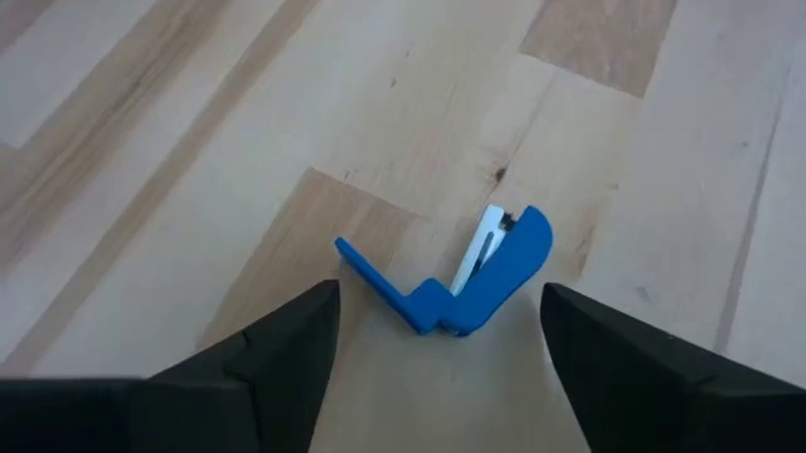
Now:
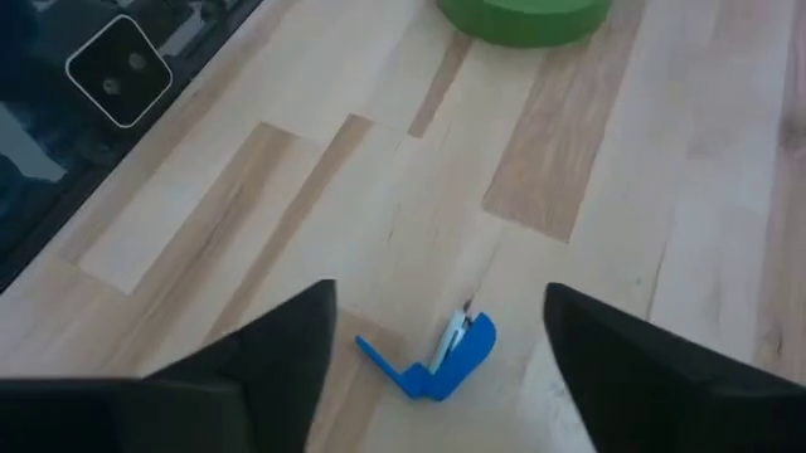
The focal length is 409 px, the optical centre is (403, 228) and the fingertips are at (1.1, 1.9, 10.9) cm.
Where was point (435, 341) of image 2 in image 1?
[459, 246]
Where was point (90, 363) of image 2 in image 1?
out of view
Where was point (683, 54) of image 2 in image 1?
out of view
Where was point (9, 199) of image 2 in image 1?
out of view
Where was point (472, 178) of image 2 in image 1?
[508, 14]
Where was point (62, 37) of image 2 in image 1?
out of view
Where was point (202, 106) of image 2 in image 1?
out of view
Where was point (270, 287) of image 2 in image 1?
[223, 141]
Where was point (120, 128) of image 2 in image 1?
out of view
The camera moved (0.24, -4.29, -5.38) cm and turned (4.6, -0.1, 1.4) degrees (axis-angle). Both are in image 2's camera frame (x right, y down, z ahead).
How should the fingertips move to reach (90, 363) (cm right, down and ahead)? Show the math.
Same point in image 1: out of view, so can't triangulate
Estimated depth ≈ 17.3 cm
Right of the camera ≈ -13.4 cm
Down from the camera ≈ 5.8 cm
Offset = (right, down, depth) − fingertips = (-13.4, 5.8, 17.3) − (1.1, 1.9, 10.9) = (-14.5, 3.9, 6.4) cm
Between the fingers? no
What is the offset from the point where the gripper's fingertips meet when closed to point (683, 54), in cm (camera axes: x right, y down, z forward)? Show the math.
Same point in image 1: out of view, so can't triangulate
Estimated depth ≈ 24.9 cm
Right of the camera ≈ 17.2 cm
Down from the camera ≈ -10.7 cm
Offset = (right, down, depth) − fingertips = (17.2, -10.7, 24.9) − (1.1, 1.9, 10.9) = (16.1, -12.6, 14.0) cm
Between the fingers? no
